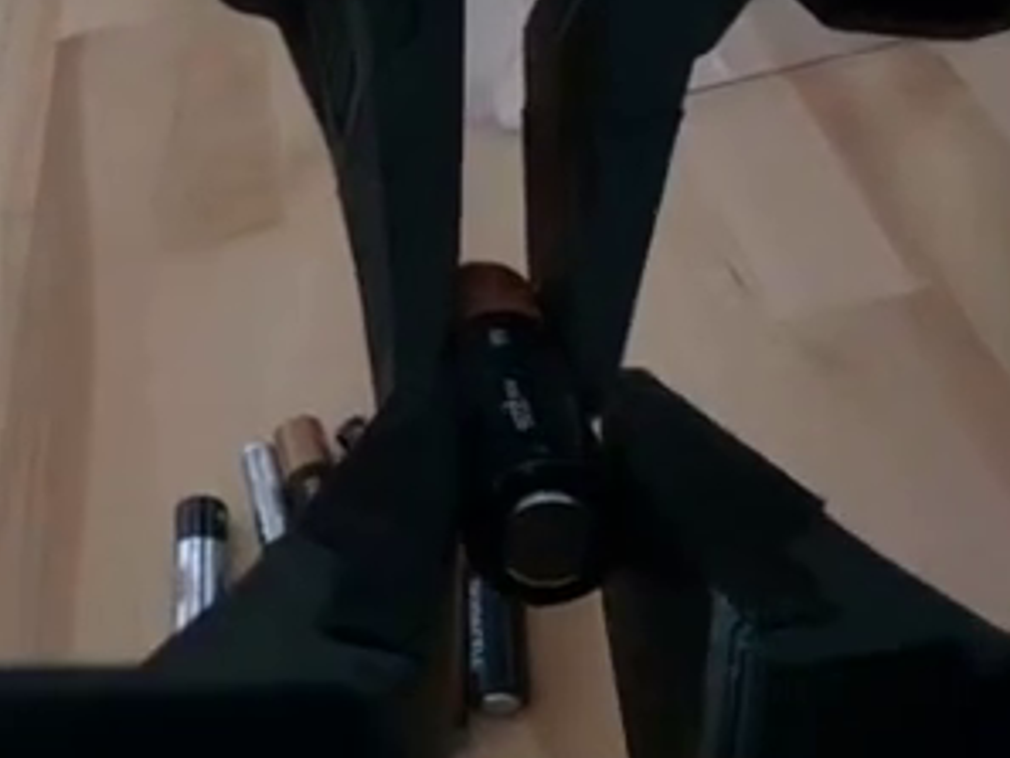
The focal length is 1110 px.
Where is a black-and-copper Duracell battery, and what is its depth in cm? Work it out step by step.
Location: (535, 525)
Endpoints: (463, 436), (585, 427)
Size in pixels = sqrt((585 - 463)**2 + (436 - 427)**2) = 122 px
True size ~ 1.0 cm
Distance from the camera = focal length * true size / size in pixels = 1110 * 1.0 / 122 = 9.1 cm
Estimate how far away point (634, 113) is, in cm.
12.3
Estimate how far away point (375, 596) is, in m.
0.064
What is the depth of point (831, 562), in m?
0.068
